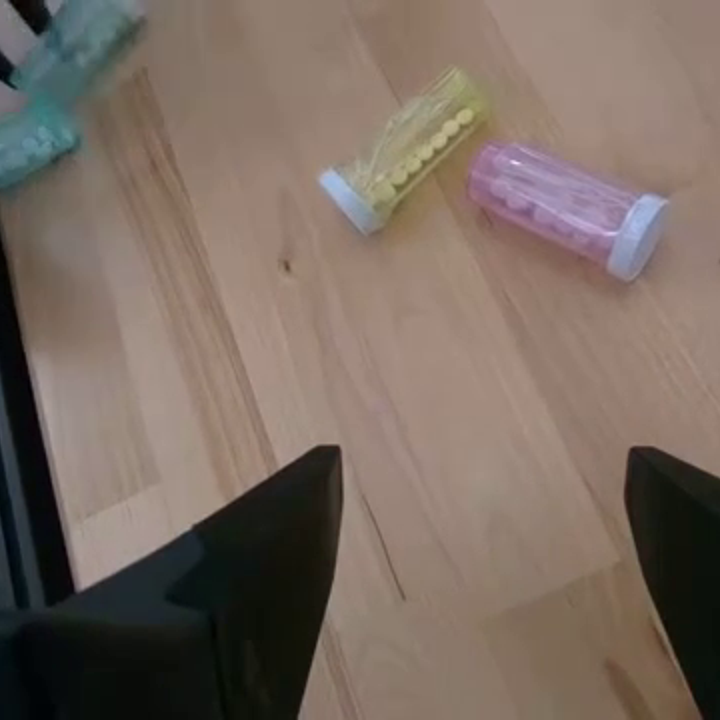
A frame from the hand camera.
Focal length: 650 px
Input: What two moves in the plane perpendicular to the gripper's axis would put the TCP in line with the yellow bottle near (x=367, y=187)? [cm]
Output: left by 3.5 centimeters, then up by 3.3 centimeters
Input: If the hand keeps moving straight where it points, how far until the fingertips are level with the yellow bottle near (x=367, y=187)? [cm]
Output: 13.5 centimeters
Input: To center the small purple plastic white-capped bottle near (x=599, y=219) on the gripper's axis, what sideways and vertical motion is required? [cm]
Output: right by 3.9 centimeters, then up by 2.7 centimeters
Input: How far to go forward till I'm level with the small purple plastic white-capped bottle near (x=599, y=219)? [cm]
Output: 10.4 centimeters
